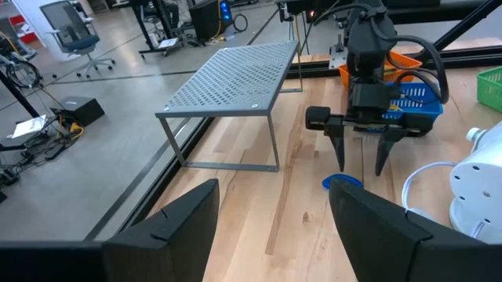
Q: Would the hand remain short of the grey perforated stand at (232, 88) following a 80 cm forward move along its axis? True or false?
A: false
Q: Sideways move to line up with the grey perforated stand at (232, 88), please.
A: Approximately 5.0 cm to the left.
